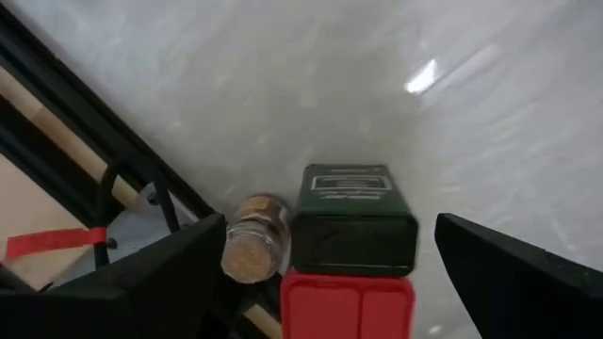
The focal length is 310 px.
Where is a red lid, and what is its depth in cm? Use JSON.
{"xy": [342, 307], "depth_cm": 15.9}
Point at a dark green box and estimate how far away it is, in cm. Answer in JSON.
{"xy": [354, 229], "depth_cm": 14.4}
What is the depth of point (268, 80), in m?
0.203
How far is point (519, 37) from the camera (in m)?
0.180
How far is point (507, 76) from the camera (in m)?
0.188
